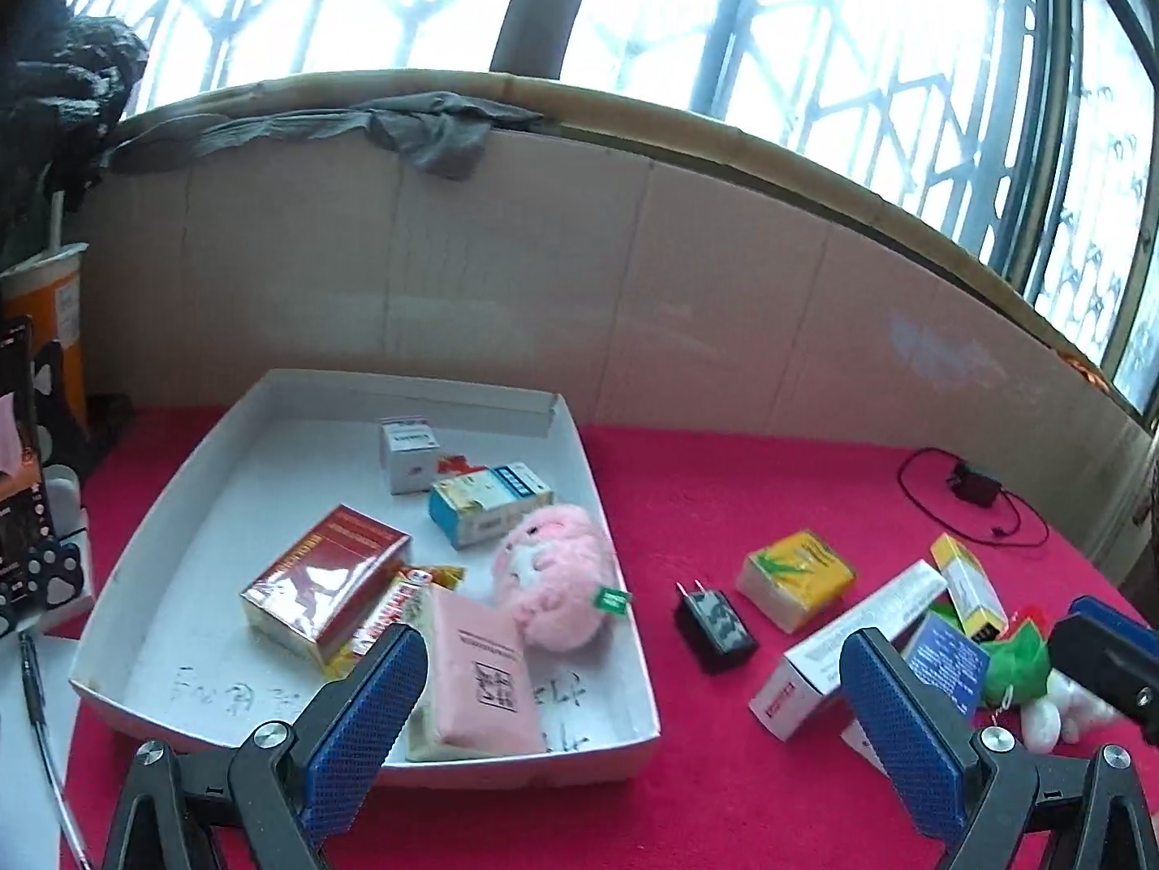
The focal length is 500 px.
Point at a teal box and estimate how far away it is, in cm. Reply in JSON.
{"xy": [489, 503], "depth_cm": 28.0}
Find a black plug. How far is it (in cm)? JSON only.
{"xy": [717, 625], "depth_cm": 25.7}
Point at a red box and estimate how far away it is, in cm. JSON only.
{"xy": [327, 572], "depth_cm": 20.6}
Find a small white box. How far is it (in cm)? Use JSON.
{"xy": [408, 454], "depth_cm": 29.2}
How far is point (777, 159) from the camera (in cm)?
39.8
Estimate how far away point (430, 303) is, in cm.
36.1
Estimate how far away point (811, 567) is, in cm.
30.4
